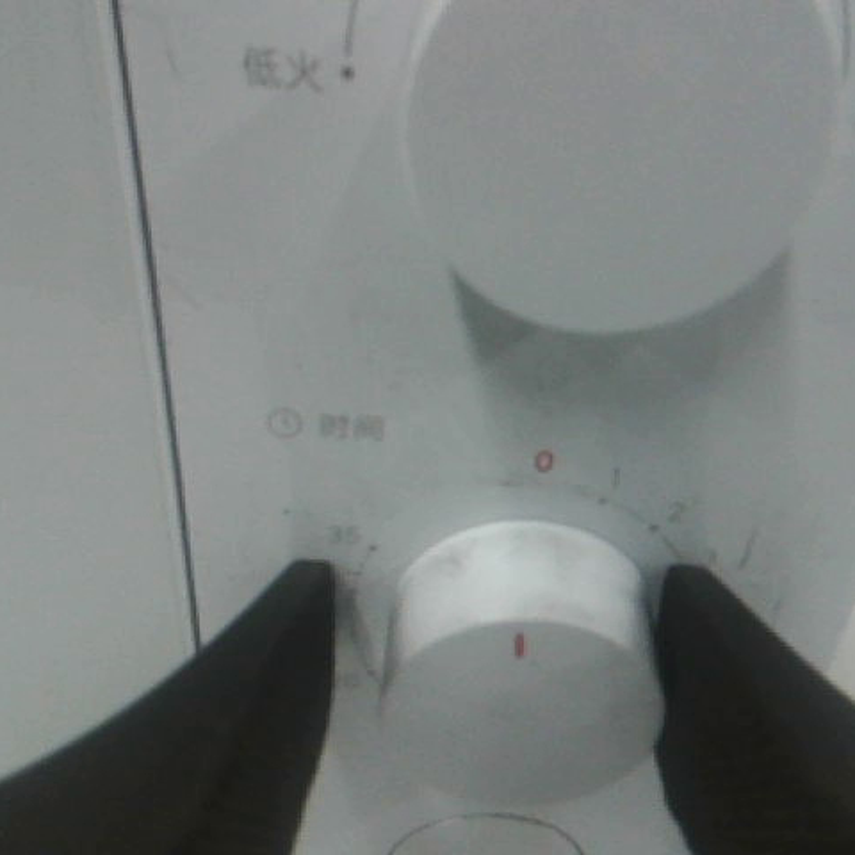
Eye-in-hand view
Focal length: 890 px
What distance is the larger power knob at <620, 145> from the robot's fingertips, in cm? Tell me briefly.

The larger power knob at <620, 145> is 7 cm away.

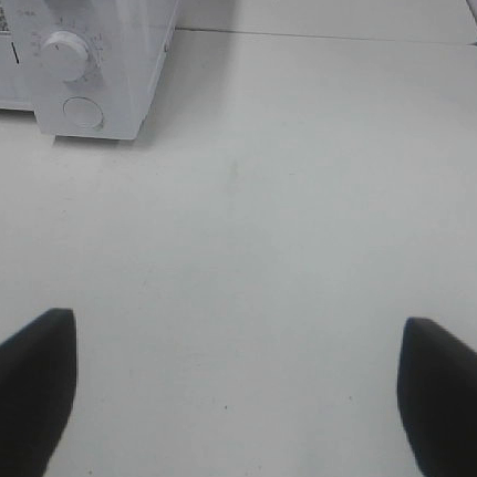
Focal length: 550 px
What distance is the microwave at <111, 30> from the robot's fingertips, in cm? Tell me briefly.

The microwave at <111, 30> is 38 cm away.

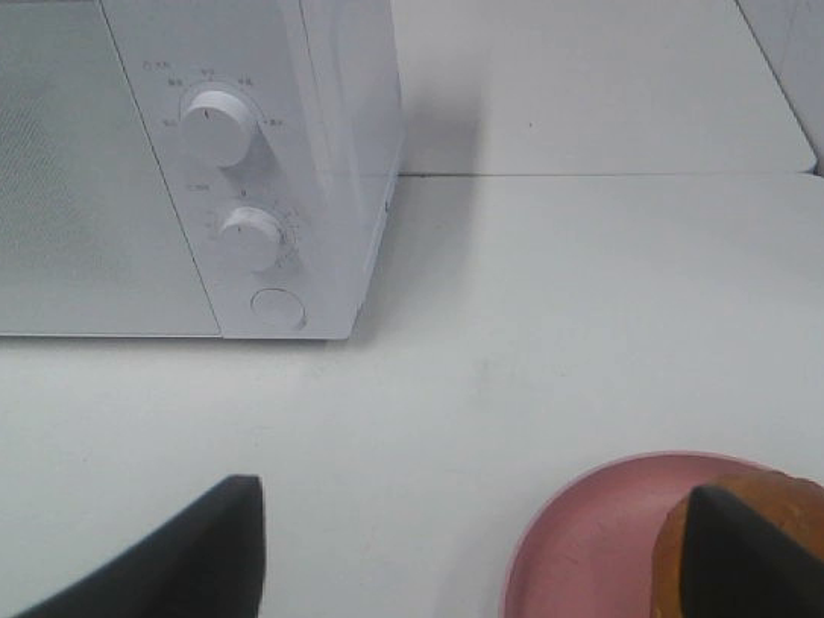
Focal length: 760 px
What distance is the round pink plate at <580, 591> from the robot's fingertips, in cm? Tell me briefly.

The round pink plate at <580, 591> is 30 cm away.

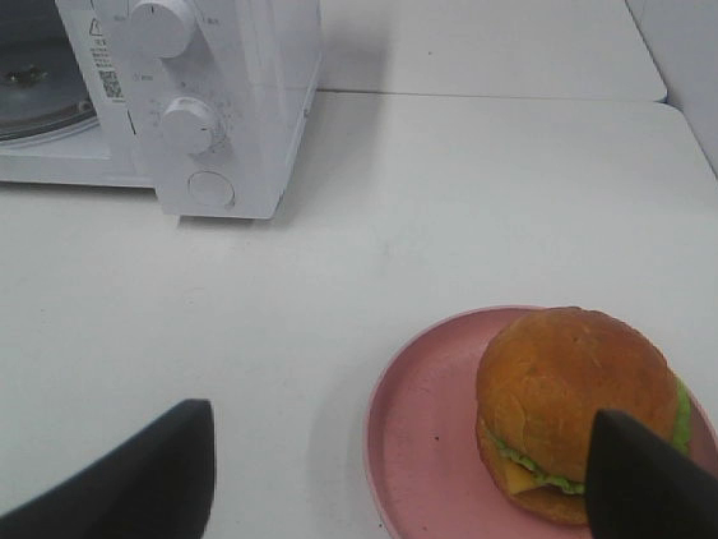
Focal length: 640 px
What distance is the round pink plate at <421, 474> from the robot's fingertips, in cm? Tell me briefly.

The round pink plate at <421, 474> is 27 cm away.

